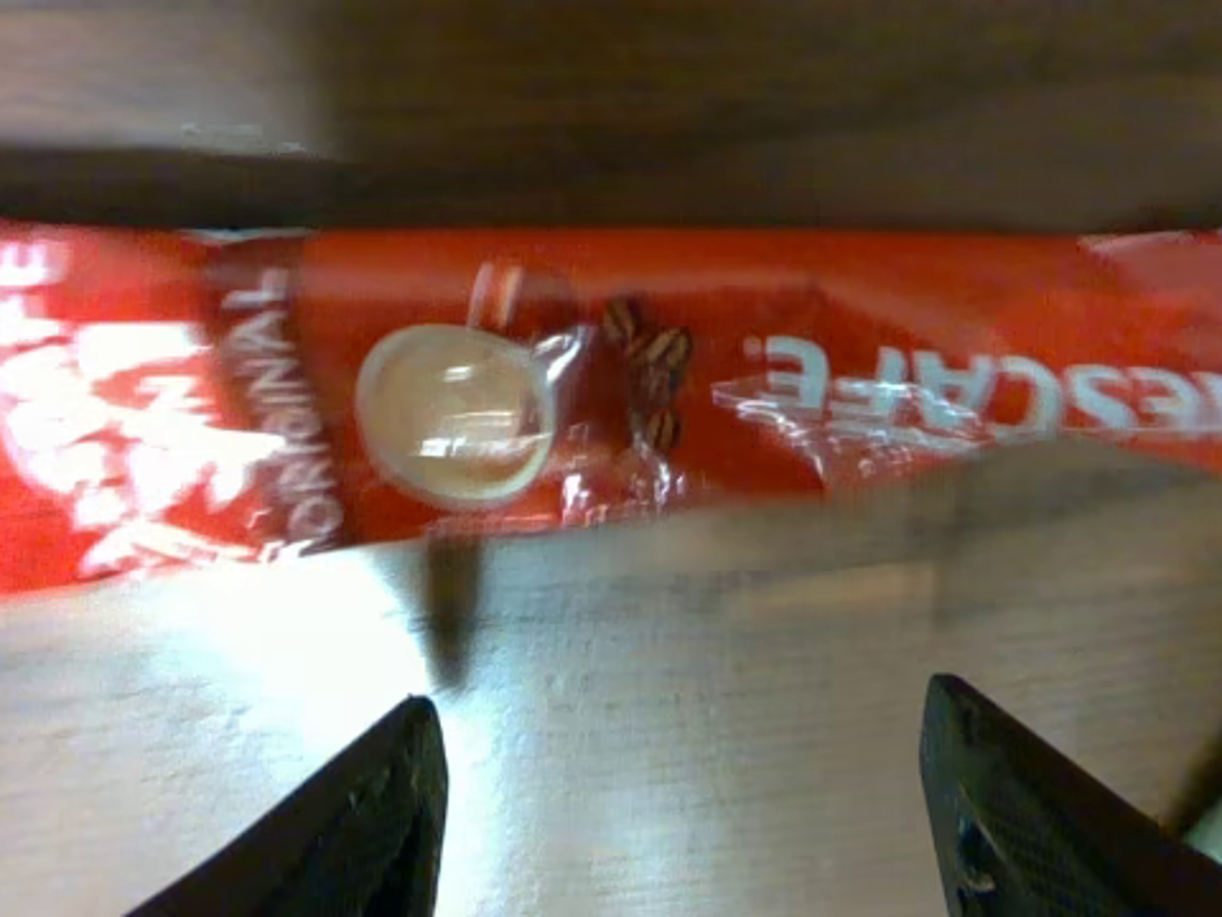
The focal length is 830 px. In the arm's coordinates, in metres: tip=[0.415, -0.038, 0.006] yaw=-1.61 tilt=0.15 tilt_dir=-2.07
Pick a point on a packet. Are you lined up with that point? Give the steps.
Packet: pixel (156, 398)
Where the gripper would land: (645, 661)
Offset right in the image ≈ -0.043 m
Offset up in the image ≈ 0.046 m
Image right, in the arm's axes = (cos(yaw), sin(yaw)) = (cos(-1.61), sin(-1.61)) = (-0.039, -0.999)
Image up, in the arm's axes = (-sin(yaw), cos(yaw)) = (0.999, -0.039)
Move = offset right × image right + offset up × image up = -0.043 × (-0.039, -0.999) + 0.046 × (0.999, -0.039) = (0.048, 0.041) m
New position = tip + move = (0.415, -0.038) + (0.048, 0.041) = (0.463, 0.003) m
Length of the move = √(0.048² + 0.041²) = 0.063 m
Lined up (within 0.02 m)? 0.063 ≥ 0.02, so no
